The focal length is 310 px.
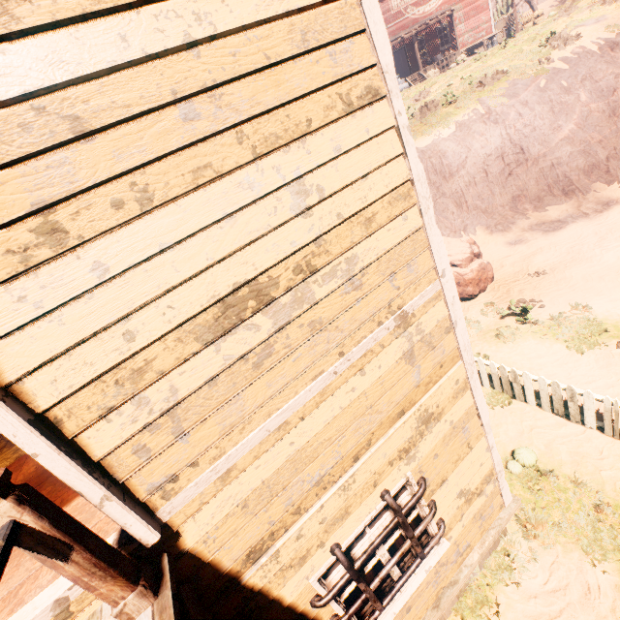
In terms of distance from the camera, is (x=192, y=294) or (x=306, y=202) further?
(x=306, y=202)

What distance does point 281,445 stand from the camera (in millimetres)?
2480

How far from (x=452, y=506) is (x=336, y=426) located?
8.15 feet

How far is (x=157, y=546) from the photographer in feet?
6.93

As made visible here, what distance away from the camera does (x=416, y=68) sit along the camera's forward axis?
87.9 feet

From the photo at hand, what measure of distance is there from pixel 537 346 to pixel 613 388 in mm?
1833

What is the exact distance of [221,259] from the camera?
1.98m

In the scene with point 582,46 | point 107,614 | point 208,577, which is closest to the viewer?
point 107,614

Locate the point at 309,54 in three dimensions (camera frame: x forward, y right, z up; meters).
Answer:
(2.03, 0.00, 1.67)

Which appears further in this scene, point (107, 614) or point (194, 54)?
point (107, 614)

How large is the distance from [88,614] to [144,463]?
3.41 feet

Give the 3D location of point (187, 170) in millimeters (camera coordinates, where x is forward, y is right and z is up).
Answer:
(1799, -711, 807)

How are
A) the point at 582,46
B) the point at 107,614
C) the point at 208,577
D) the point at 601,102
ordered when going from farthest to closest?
the point at 582,46, the point at 601,102, the point at 208,577, the point at 107,614

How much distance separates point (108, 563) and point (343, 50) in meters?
3.44

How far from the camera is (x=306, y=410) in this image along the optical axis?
2.53 meters

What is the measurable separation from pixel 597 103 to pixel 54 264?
1998 cm

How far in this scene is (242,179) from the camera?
196 cm

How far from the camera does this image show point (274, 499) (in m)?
2.53

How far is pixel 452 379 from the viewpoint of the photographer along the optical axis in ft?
11.3

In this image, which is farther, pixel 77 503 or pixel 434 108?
pixel 434 108

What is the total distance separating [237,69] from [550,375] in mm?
8647

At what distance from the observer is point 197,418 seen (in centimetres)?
209

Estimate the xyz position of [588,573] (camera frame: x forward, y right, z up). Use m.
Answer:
(4.46, 4.01, -3.80)
